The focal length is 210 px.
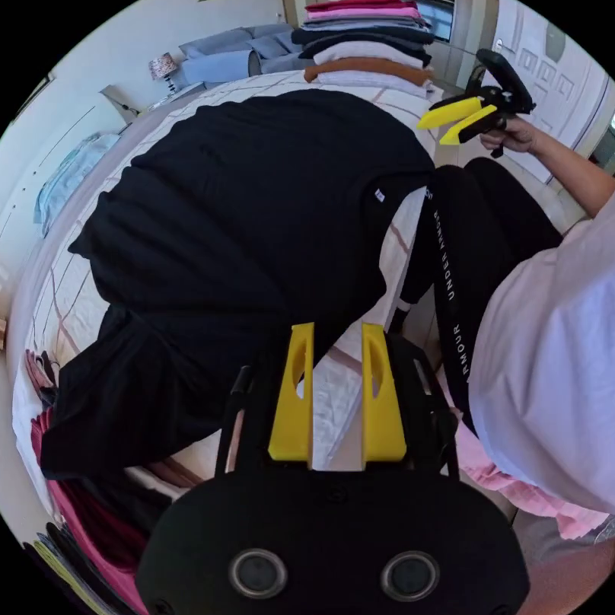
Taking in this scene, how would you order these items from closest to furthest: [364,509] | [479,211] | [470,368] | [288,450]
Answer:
[364,509]
[288,450]
[470,368]
[479,211]

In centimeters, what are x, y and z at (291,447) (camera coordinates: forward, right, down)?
(5.9, -0.6, 4.5)

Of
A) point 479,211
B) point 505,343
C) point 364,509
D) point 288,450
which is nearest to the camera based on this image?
point 364,509

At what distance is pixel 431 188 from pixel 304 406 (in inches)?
19.52

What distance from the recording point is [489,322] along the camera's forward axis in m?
0.213

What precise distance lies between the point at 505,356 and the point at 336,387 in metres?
0.198

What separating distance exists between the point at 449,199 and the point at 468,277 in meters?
0.178

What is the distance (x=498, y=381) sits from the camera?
0.172 meters

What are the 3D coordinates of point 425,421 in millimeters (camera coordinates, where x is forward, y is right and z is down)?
(61, 42, 40)

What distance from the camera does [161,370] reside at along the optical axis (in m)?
0.185

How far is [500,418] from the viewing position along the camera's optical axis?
157mm

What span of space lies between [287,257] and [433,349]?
0.713 metres

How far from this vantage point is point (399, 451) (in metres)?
0.054

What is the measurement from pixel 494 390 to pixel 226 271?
33.7cm

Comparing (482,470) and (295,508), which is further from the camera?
(482,470)

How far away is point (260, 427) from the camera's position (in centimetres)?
6.6

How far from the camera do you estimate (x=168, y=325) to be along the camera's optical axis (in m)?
0.203

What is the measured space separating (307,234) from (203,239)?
0.128m

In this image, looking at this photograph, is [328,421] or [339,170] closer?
[328,421]

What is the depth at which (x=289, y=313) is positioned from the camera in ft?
0.683

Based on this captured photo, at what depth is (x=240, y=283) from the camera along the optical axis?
0.719 ft

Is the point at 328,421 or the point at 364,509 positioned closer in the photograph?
the point at 364,509

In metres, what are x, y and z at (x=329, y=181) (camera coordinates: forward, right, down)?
(0.261, 0.026, -0.169)
